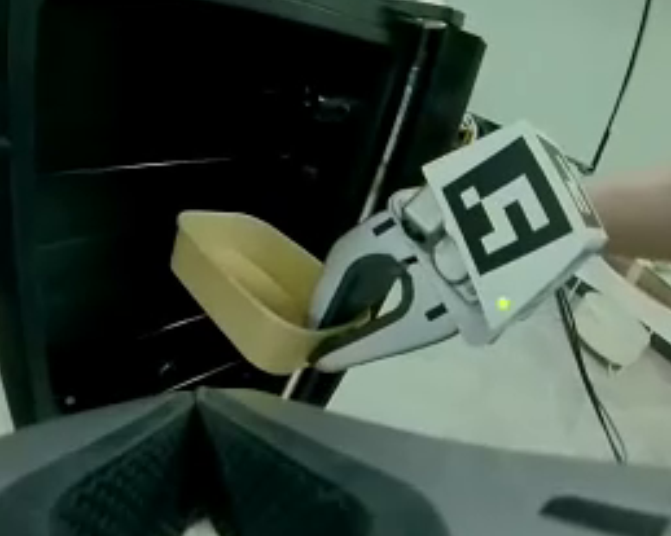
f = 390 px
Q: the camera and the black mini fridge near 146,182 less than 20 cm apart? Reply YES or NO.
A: NO
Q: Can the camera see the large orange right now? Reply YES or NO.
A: NO
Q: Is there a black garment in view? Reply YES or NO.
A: NO
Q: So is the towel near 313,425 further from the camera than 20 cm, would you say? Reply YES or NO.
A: I'd need a view that shows the towel, and this one doesn't.
